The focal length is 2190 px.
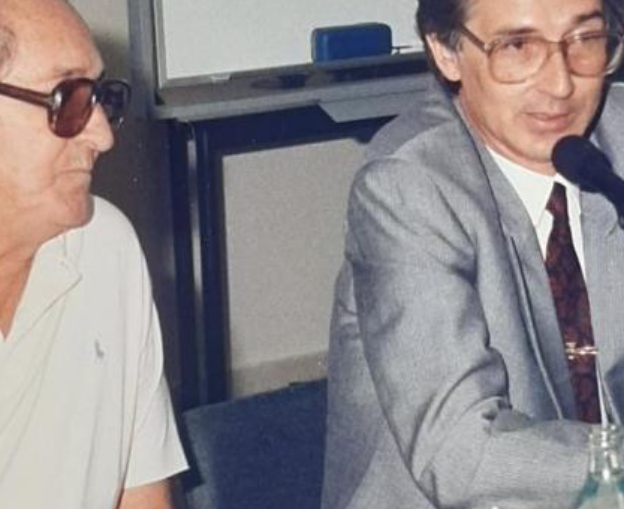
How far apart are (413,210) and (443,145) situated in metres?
0.11

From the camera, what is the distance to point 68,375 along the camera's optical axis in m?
2.31

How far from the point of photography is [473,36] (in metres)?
2.51

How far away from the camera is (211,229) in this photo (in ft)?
12.4

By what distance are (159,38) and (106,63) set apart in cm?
53

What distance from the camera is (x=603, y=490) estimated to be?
173cm

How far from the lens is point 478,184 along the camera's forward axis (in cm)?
248

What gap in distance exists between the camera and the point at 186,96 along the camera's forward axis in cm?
356

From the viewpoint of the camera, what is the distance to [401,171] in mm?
2455

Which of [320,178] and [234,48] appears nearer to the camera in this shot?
[234,48]

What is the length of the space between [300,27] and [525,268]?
4.29ft

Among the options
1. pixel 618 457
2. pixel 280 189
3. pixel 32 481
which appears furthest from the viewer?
pixel 280 189

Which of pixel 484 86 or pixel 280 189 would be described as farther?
pixel 280 189

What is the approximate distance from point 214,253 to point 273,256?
1.87 ft

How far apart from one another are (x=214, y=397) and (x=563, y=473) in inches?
71.7

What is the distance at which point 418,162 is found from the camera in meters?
2.46

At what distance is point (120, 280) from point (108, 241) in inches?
1.8

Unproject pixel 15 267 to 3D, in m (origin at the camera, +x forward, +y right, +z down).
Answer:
(2.28, -0.31, 0.01)

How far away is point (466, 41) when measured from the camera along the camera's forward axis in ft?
8.26

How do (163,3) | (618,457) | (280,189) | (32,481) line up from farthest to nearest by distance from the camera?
(280,189) → (163,3) → (32,481) → (618,457)

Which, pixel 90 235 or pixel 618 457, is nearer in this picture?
pixel 618 457

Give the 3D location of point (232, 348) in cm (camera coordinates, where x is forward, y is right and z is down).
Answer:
(427, -16, 18)

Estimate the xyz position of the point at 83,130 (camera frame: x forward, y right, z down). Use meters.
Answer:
(2.25, -0.24, -0.13)
